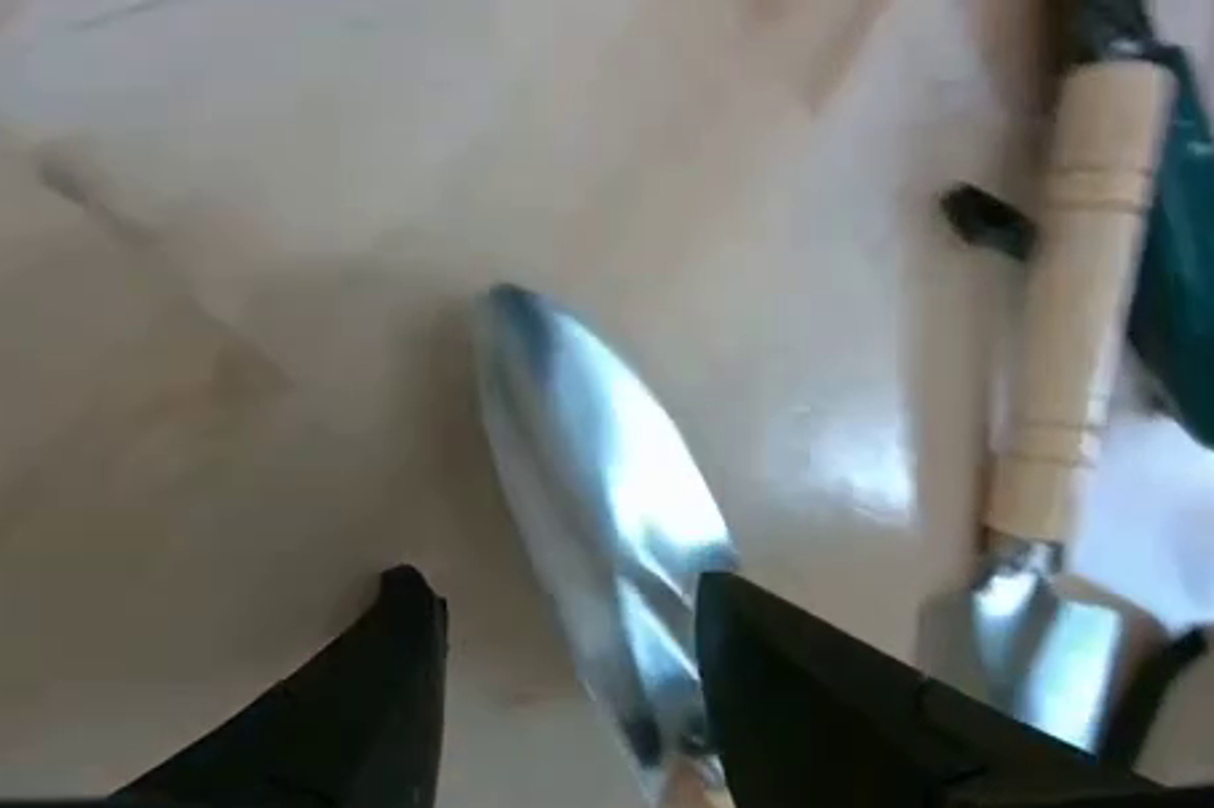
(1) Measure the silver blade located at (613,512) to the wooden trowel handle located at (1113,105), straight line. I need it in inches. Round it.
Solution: Approx. 5 inches
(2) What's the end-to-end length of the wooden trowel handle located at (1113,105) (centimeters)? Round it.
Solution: Approx. 9 centimeters
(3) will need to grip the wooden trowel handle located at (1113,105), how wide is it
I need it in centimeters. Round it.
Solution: Approx. 2 centimeters
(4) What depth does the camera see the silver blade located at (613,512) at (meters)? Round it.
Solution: Approx. 0.11 meters
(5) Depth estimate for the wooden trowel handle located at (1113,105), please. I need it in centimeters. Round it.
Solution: Approx. 16 centimeters
